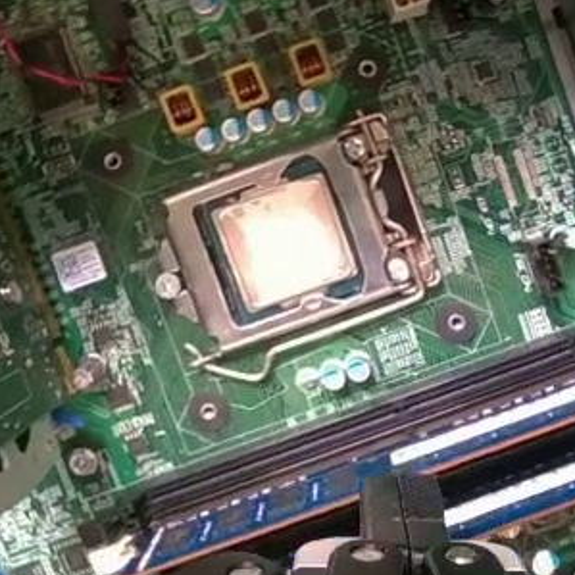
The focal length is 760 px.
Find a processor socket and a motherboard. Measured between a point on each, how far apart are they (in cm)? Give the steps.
Processor socket: pixel (306, 237), depth: about 20.9 cm
Motherboard: pixel (191, 154), depth: about 21.1 cm
Offset in the image plane: about 4.0 cm
Depth offset = 21.1 - 20.9 = 0.2 cm
Straight-line distance = sqrt(offset in the image plane^2 + depth offset^2) = sqrt(4.0^2 + 0.2^2) = 4.0 cm
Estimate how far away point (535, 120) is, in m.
0.212
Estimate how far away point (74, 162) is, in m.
0.212
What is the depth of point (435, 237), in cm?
21.5
